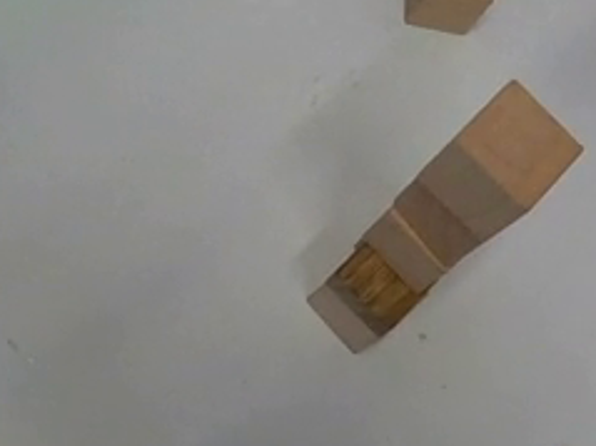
**Quick one: is the wood block near <512, 150> under 28 millimeters wide? True or false?**
false

**How far from the camera would you say the wood block near <512, 150> is, in millimetres? Roughly is fine. Tell me briefly.**
The depth is 276 millimeters.

